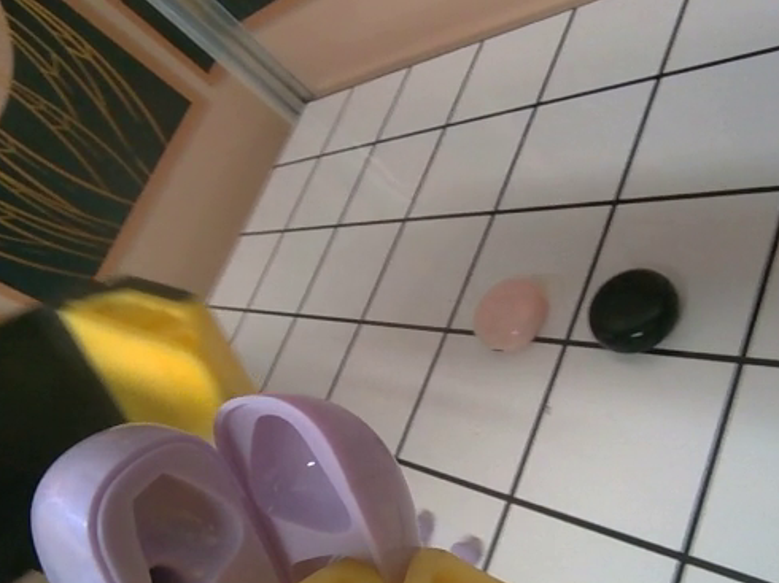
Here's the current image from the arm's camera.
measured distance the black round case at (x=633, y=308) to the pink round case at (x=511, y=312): 3 inches
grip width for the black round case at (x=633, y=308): 2 inches
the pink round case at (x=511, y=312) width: 2 inches
